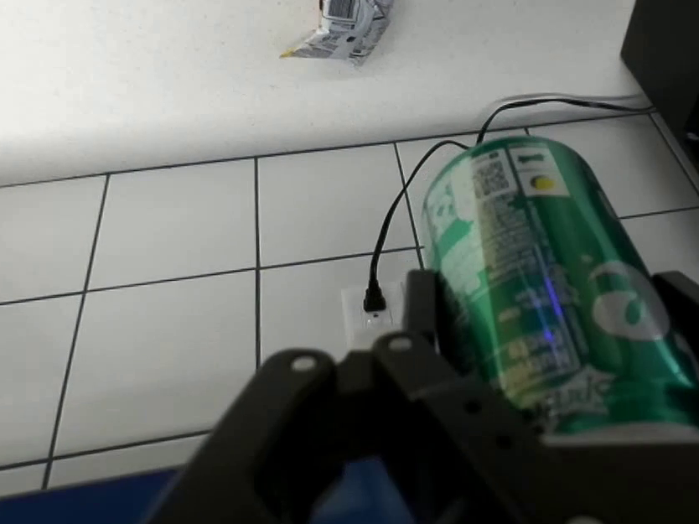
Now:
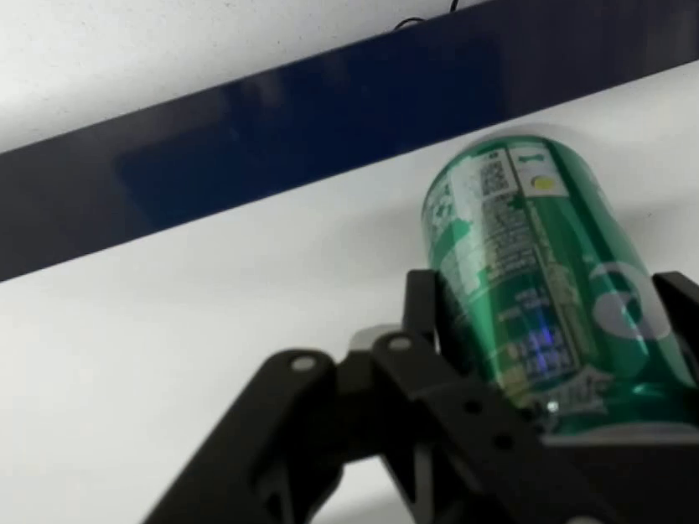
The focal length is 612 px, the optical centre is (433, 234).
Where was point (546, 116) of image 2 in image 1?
out of view
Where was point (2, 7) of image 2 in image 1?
[50, 56]
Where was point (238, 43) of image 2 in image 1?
[273, 119]
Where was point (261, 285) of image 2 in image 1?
out of view
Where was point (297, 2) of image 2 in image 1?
[338, 95]
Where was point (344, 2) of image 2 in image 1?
[383, 101]
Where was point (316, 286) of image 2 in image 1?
out of view
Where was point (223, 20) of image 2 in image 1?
[264, 98]
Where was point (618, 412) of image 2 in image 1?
on the gripper
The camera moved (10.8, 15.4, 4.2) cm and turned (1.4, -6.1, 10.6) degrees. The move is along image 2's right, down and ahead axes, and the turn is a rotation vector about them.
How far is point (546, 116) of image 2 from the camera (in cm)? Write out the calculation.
In image 1: out of view, so can't triangulate
Estimated depth ≈ 19.1 cm
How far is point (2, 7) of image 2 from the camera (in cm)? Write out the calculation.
In image 1: (50, 56)
Lens distortion: small
Corrected for the turn = (50, 56) rotated by (-1.4, 6.1, -10.6) degrees = (114, 145)
Shift in y = 145 − 7 = 138 px
Pixels from centre = 145 − 234 = -89 px
Depth = (focal length × move down − pixels from centre × move ahead) / shift = (612 × 15.4 − (-89) × 4.2) / 138 = (9424.8 − (-373.8)) / 138 = 9798.6 / 138 = 71.0 cm
